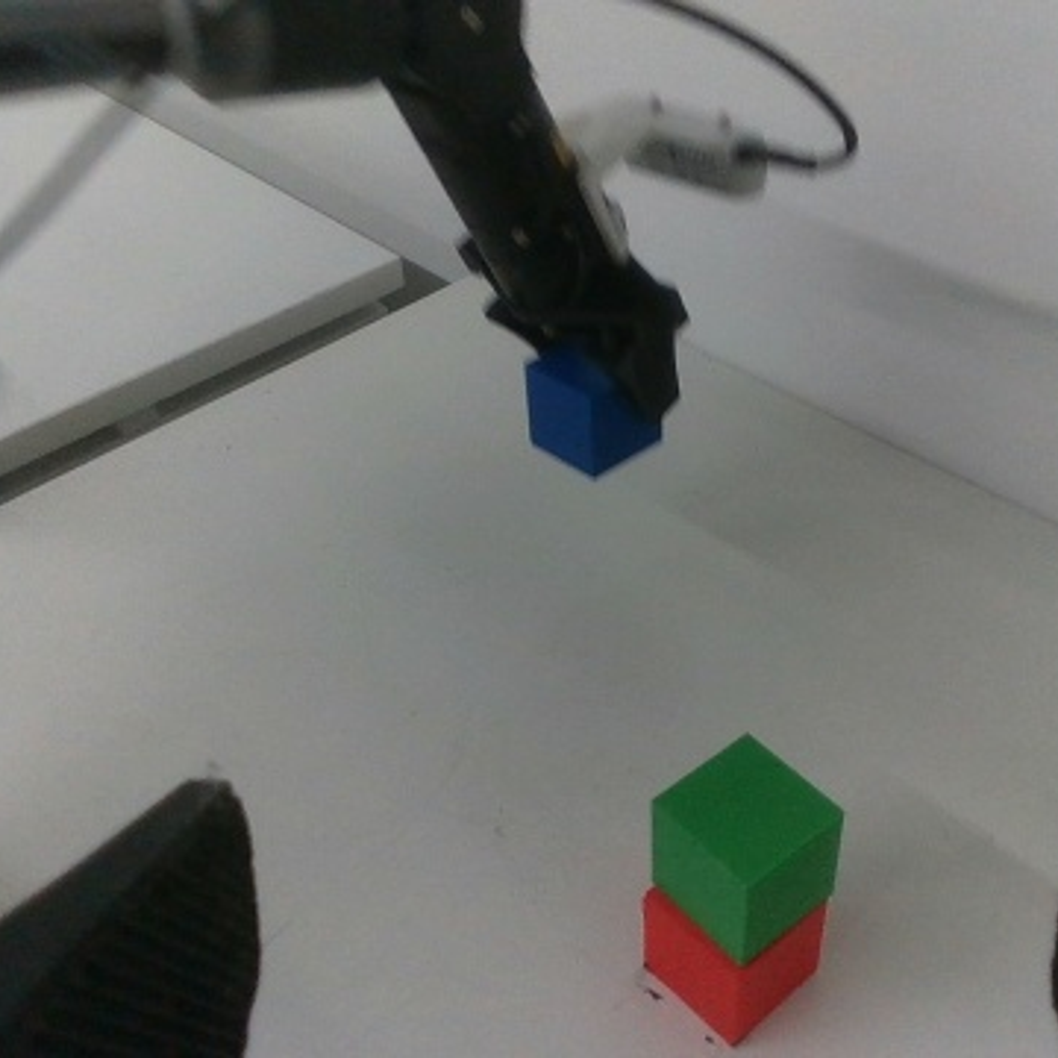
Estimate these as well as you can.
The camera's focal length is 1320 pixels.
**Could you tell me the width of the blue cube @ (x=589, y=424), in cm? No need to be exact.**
7 centimetres

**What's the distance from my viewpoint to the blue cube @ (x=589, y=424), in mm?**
638 millimetres

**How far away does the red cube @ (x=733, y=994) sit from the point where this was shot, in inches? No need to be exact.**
20 inches

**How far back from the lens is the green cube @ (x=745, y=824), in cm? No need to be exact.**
47 centimetres

